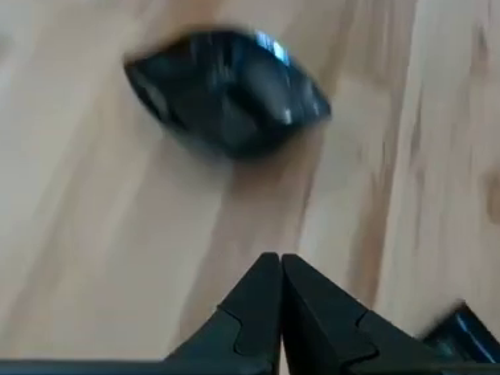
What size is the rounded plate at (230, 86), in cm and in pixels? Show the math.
Real size ≈ 8.1 cm
Edges: (191, 32), (268, 154)
Size in the image = √((268 - 191)² + (154 - 32)²) = 144 px
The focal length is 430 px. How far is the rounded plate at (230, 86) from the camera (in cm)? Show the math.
Distance = focal length × real size / size in the image = 430 × 8.1 / 144 = 24.2 cm
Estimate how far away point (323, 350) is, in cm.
6.8
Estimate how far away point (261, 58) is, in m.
0.237
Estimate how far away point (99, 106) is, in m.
0.239
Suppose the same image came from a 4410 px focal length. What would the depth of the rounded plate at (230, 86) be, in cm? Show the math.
Distance = focal length × real size / size in the image = 4410 × 8.1 / 144 = 248.1 cm
